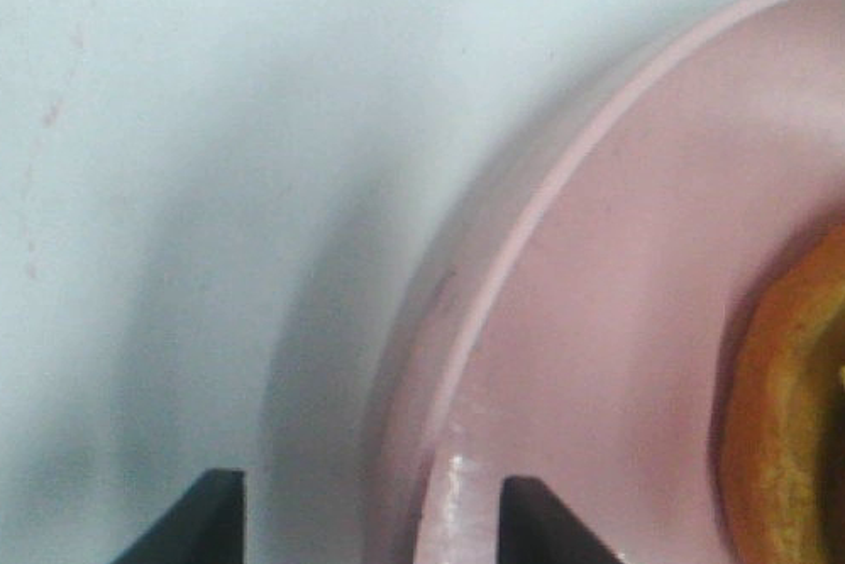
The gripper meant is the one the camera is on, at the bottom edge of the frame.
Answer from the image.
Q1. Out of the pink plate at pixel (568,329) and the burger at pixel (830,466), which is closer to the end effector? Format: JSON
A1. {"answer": "pink plate"}

